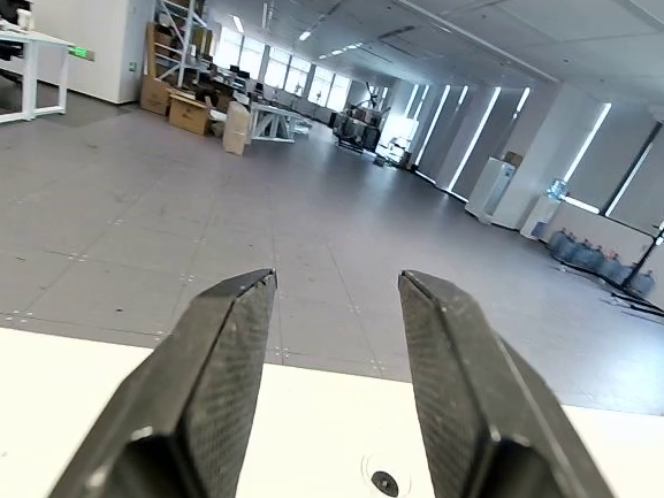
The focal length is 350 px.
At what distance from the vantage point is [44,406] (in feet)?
0.968

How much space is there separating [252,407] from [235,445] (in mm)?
10

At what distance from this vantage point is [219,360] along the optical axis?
0.063m

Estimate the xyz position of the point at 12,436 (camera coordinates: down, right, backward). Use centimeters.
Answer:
(14.4, -24.5, -26.7)

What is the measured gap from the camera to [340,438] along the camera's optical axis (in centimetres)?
35.8

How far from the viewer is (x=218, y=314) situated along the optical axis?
68 millimetres

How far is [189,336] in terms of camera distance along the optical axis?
6.4cm

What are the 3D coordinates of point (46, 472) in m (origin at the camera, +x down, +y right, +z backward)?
(0.164, -0.209, -0.254)

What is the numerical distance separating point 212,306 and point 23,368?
1.207 ft

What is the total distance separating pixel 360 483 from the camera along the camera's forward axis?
1.055 feet

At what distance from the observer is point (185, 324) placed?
0.218 ft

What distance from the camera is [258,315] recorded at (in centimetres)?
8.2

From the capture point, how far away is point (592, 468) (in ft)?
0.162

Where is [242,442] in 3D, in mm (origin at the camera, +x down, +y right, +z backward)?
(40, -18, -71)

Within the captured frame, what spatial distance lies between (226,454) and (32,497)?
0.288 meters
